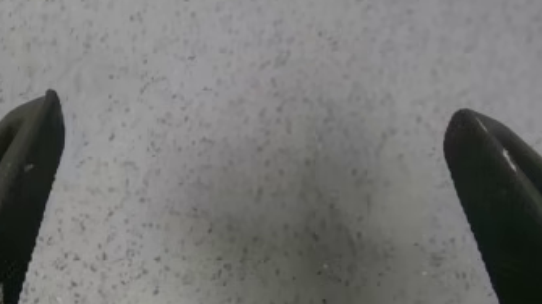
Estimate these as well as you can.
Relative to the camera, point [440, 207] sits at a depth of 13.3 inches.
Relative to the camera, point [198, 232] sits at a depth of 12.2 inches.
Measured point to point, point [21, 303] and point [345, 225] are 7.6 inches apart.
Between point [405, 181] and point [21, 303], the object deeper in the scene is point [405, 181].
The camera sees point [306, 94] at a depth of 13.8 inches.
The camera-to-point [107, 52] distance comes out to 13.4 inches.
